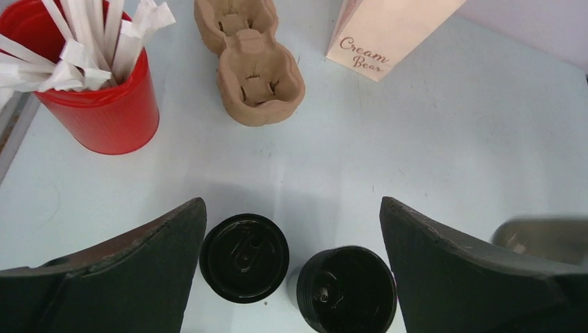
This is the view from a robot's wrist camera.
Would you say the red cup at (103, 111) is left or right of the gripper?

Left

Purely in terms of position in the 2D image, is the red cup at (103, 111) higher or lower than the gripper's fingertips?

Higher

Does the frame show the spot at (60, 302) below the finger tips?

Yes

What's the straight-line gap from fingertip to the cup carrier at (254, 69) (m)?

0.322 m

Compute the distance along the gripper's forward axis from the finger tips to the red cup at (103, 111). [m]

0.131 m

